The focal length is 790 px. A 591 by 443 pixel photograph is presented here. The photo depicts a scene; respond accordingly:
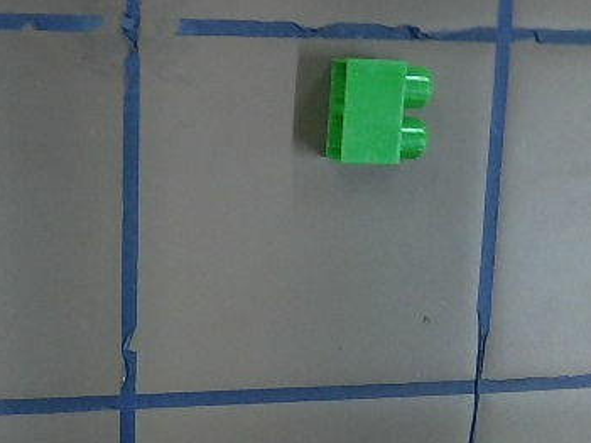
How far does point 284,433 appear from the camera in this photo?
53.6cm

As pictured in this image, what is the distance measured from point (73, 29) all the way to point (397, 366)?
0.305m

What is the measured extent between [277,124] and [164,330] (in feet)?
0.495

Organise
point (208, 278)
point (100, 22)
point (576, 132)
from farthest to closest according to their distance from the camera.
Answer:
point (576, 132)
point (208, 278)
point (100, 22)

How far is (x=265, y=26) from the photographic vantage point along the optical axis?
484mm

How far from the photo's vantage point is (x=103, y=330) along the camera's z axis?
0.494 m

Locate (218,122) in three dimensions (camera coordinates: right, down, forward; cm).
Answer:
(-4.8, -6.2, 48.7)

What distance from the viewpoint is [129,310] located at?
49.6cm

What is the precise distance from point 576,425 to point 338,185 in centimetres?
25.1

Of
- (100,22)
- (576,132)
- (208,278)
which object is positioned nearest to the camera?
(100,22)

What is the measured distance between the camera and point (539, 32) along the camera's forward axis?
52.7 centimetres

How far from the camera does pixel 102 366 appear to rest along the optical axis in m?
0.498

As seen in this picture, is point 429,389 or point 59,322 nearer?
point 59,322

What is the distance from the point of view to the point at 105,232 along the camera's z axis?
1.586 ft

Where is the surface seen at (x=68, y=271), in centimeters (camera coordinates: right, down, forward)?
(-14.2, 3.1, 48.2)

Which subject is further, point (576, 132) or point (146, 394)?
point (576, 132)

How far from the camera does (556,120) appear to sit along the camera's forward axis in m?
0.540

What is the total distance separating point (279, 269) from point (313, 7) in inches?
6.59

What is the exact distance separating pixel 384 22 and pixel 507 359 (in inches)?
9.67

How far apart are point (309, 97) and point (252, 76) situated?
0.039 m

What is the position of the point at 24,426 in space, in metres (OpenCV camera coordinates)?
(-0.174, 0.132, 0.494)

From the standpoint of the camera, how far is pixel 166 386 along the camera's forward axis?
1.675 ft

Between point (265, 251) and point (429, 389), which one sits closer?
point (265, 251)
